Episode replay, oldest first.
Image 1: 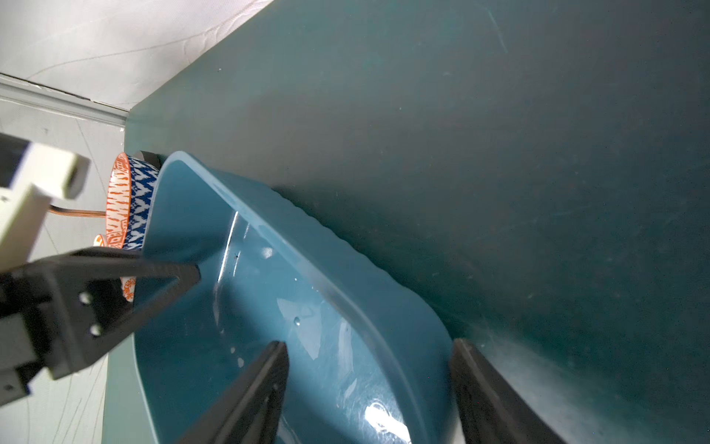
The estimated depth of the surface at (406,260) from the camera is 14.0 centimeters.
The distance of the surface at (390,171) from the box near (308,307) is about 10.4 centimeters.
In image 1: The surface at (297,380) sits 17.6 centimeters from the camera.
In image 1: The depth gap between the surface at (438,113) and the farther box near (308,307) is 4.0 centimeters.
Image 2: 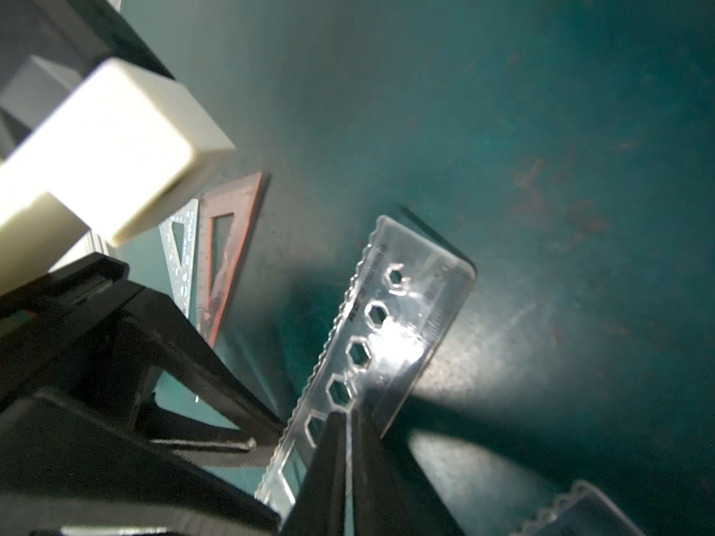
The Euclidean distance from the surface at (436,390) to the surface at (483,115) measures 7.3 centimeters.
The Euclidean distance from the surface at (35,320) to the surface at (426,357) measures 11.3 centimeters.
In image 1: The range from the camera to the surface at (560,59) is 10.6 centimeters.
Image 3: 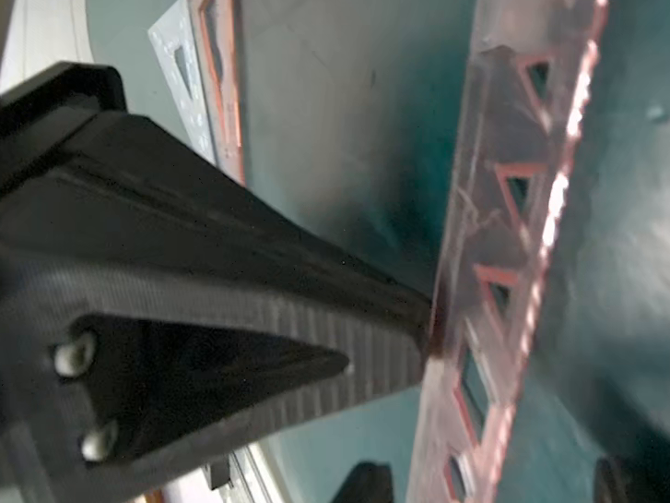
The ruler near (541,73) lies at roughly 9.1 centimeters from the camera.
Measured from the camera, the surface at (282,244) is 12.3 centimeters away.
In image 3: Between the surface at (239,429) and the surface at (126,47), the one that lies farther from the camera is the surface at (126,47).
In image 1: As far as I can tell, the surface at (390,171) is 15.1 centimeters from the camera.
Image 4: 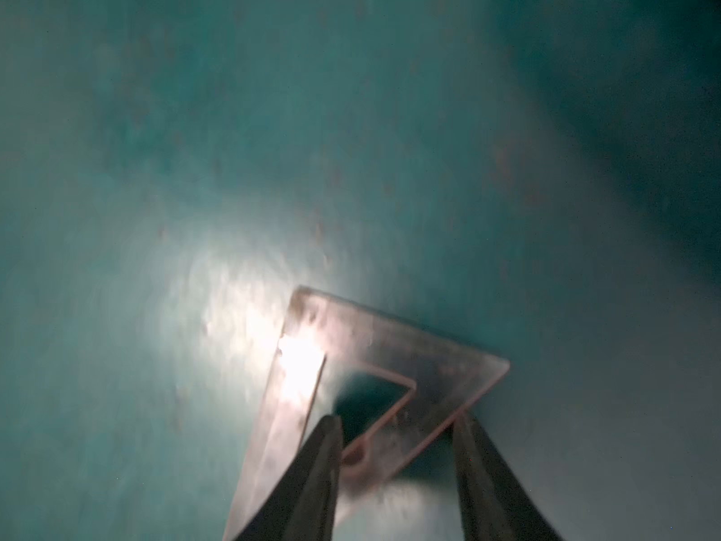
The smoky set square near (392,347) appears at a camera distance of 10.1 centimeters.
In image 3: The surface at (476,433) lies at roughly 12.8 centimeters from the camera.
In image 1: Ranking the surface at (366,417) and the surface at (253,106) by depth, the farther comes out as the surface at (253,106).
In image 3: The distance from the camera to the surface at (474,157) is 11.0 centimeters.
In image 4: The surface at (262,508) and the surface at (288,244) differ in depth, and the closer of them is the surface at (262,508).
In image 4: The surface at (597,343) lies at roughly 9.6 centimeters from the camera.
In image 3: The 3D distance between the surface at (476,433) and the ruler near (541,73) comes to 7.1 centimeters.
